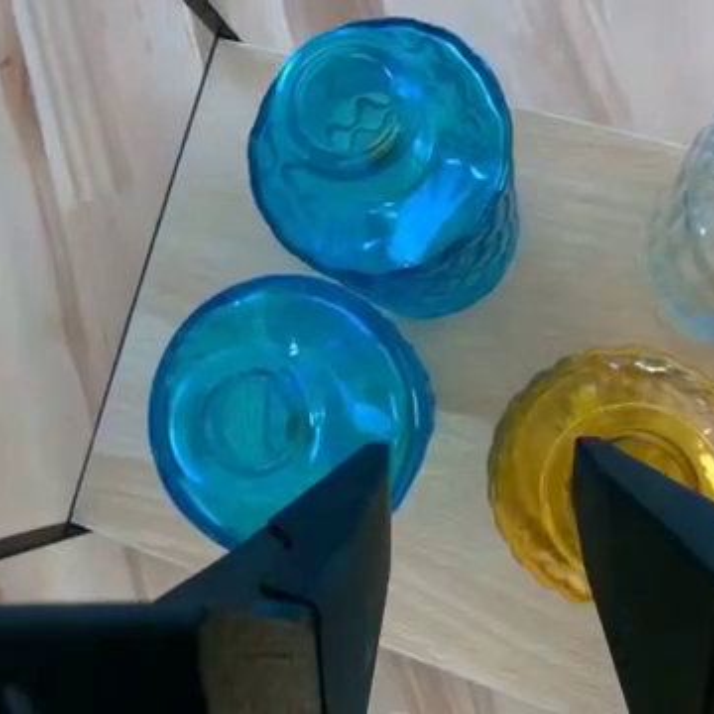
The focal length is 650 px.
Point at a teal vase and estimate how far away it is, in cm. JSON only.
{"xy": [292, 407], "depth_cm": 13.9}
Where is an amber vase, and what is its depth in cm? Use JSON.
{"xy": [671, 401], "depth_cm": 13.1}
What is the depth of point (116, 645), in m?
0.035
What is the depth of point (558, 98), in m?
0.270
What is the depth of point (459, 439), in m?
0.226
